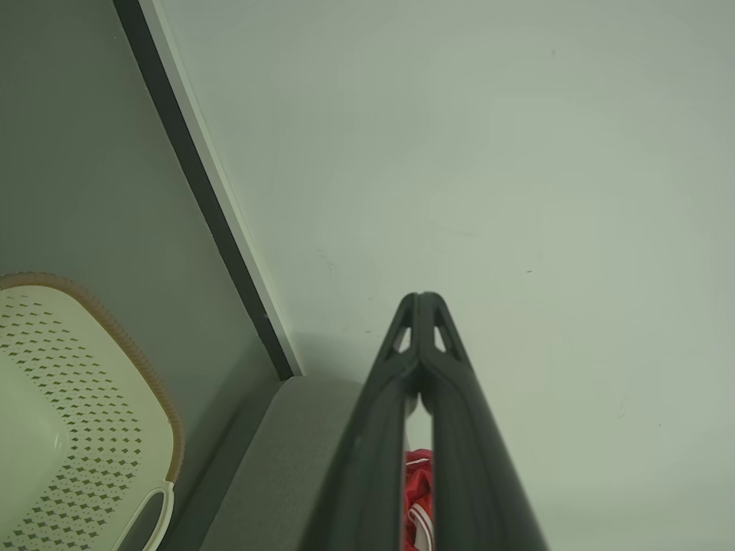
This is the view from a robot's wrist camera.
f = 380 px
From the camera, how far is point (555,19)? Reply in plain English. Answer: Somewhere near 45.4 cm.
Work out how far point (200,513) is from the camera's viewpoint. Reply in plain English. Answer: Maybe 62.0 cm.
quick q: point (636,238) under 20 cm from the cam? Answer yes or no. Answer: no
